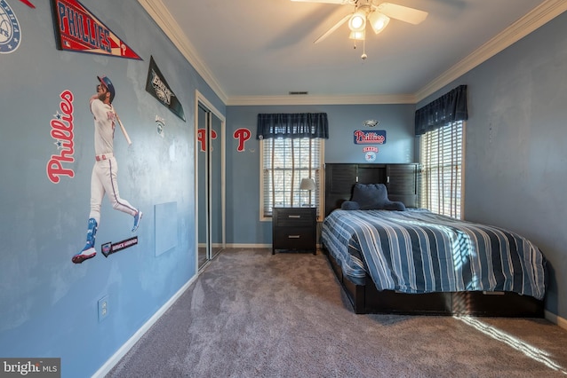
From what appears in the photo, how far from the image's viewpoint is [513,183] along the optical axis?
2169mm

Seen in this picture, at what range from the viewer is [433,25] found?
209 centimetres

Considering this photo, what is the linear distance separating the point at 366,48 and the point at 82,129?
264 cm

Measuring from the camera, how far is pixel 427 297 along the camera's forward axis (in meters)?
1.93

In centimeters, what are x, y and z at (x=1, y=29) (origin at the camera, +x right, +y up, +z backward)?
(-107, 60, -85)

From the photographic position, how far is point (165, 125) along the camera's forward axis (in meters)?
2.02

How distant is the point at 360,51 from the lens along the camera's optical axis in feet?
8.21

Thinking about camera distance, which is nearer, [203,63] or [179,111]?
[179,111]

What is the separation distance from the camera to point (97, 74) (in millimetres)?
1289

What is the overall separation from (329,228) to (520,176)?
6.65 ft

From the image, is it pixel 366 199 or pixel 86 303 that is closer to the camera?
pixel 86 303

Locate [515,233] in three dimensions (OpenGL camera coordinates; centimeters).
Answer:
(201, -39, -196)

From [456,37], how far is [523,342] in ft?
8.95

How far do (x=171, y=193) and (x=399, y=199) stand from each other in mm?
3361

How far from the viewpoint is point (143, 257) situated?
1710mm

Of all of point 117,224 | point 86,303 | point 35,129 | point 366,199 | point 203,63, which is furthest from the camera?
point 366,199

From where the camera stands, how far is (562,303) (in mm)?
1782

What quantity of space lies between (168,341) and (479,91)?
390 centimetres

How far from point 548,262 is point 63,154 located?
3446 mm

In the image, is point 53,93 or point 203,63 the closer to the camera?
point 53,93

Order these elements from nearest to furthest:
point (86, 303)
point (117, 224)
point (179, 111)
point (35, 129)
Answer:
point (35, 129)
point (86, 303)
point (117, 224)
point (179, 111)

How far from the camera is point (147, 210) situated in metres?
1.75

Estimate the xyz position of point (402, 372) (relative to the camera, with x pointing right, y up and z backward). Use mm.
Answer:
(709, -1098, -1350)
